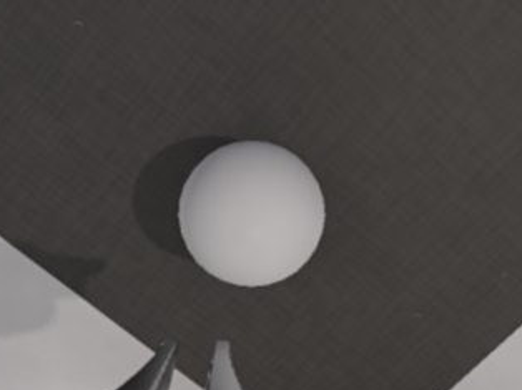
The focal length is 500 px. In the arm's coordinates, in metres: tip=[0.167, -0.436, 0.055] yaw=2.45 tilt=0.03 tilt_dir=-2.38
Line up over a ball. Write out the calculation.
Ball: at (251, 213)
Where the gripper would land: (220, 248)
Gap right in the picture ≈ 0.013 m
Gap up in the picture ≈ 0.029 m
Picture right, in the arm's axes = (cos(yaw), sin(yaw)) = (cos(2.45), sin(2.45)) = (-0.770, 0.638)
Picture up, in the arm's axes = (-sin(yaw), cos(yaw)) = (-0.638, -0.770)
Move = gap right × picture right + gap up × picture up = 0.013 × (-0.770, 0.638) + 0.029 × (-0.638, -0.770) = (-0.029, -0.014) m
Goal = tip + move = (0.167, -0.436) + (-0.029, -0.014) = (0.138, -0.450) m
Distance to move = √((-0.029)² + (-0.014)²) = 0.032 m
Already lined up (within 0.02 m)? 0.032 ≥ 0.02, so no
